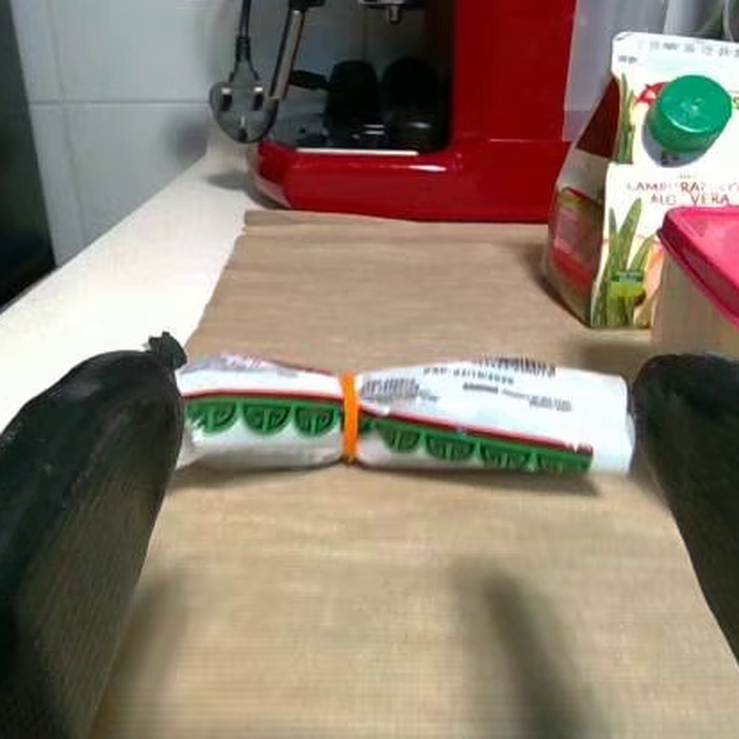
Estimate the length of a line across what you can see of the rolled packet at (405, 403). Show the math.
Actual span ≈ 2.5 cm
Opposite edges: (405, 467), (406, 367)
Span in pixels = √((406 − 405)² + (467 − 367)²) = 100 px
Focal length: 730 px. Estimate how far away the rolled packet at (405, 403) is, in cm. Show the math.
Distance from the camera = focal length × actual span / span in pixels = 730 × 2.5 / 100 = 18.2 cm
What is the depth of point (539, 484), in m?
0.186
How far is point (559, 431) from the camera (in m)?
0.174
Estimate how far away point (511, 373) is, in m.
0.186
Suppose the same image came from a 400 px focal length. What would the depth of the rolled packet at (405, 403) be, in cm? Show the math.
Distance from the camera = focal length × actual span / span in pixels = 400 × 2.5 / 100 = 10.0 cm
